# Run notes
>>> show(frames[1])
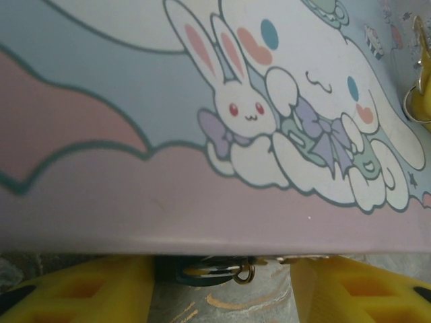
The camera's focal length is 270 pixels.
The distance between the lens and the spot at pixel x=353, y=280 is 3in.
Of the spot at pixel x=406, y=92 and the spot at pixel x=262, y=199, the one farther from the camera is the spot at pixel x=406, y=92.
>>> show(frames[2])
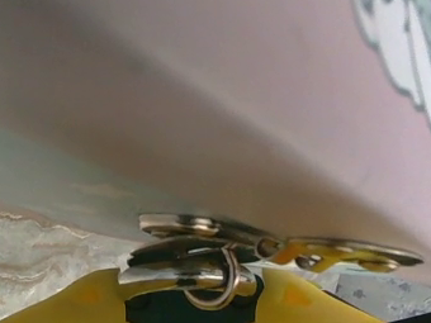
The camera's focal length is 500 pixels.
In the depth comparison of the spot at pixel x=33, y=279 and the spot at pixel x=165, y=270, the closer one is the spot at pixel x=165, y=270.
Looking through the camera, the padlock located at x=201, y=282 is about 3in away.
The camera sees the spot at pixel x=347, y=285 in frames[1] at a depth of 3in.
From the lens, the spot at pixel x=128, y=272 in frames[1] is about 3in away.
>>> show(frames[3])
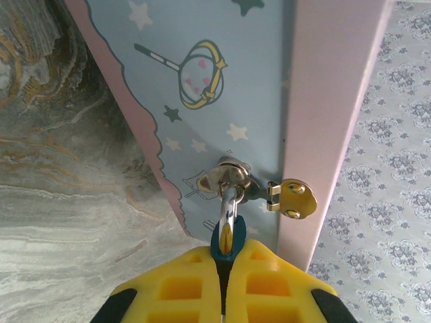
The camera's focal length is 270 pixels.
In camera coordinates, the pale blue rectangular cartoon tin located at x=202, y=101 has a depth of 3in.
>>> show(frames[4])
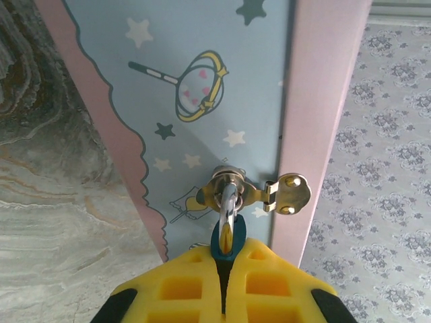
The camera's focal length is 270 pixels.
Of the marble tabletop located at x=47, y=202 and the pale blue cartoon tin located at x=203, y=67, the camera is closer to the pale blue cartoon tin.
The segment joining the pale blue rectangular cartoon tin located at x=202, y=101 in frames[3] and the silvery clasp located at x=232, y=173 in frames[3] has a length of 1in.
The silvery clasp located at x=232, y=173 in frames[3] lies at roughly 3in from the camera.
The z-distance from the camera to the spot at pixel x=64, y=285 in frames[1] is 3in.
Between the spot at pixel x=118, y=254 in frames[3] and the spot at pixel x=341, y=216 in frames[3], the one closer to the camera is the spot at pixel x=118, y=254 in frames[3].
